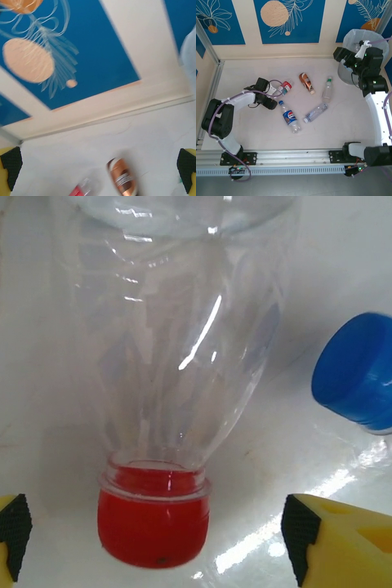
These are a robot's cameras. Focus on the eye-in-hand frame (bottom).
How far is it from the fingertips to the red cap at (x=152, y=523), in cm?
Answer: 1.4 centimeters
